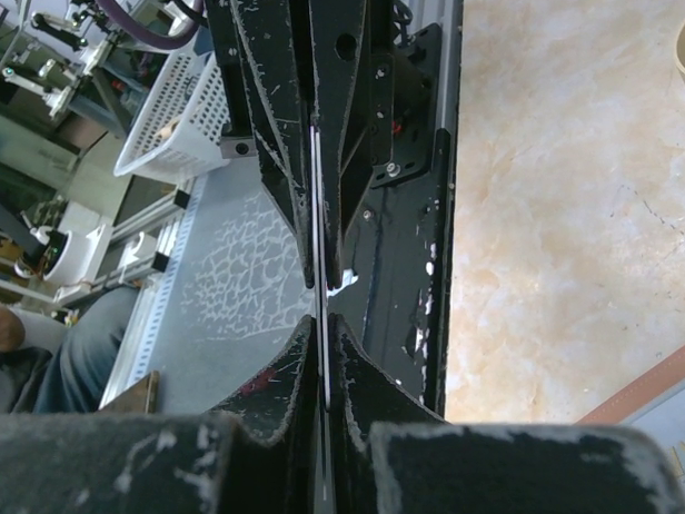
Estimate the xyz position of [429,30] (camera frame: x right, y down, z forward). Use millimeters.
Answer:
(95, -247, 525)

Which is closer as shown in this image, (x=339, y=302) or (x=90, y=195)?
(x=339, y=302)

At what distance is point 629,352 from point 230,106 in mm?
249

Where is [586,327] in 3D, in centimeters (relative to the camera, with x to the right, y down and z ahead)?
(14.8, 4.3, 29.1)

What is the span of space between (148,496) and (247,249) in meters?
0.587

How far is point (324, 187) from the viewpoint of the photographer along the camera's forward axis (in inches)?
6.24

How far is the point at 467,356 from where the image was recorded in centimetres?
33.9

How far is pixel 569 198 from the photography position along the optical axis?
33.4 cm

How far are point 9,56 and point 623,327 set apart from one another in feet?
12.253

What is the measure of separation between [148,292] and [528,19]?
650mm

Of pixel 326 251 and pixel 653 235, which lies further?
pixel 653 235

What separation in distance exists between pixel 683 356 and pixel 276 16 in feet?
0.829

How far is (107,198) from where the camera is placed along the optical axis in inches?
169.01

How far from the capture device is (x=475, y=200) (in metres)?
0.392

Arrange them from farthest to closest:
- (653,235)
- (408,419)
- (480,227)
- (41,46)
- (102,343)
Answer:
(41,46), (102,343), (480,227), (653,235), (408,419)

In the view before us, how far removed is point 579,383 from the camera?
0.280 meters

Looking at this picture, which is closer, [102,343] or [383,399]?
[383,399]

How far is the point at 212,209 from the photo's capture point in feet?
2.398

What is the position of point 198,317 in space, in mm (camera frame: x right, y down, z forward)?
(-187, 79, 623)

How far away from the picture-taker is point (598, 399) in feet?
0.886

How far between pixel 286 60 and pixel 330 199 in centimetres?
5.0

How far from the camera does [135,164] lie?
2.476 ft

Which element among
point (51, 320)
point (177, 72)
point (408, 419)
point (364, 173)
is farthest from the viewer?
point (51, 320)
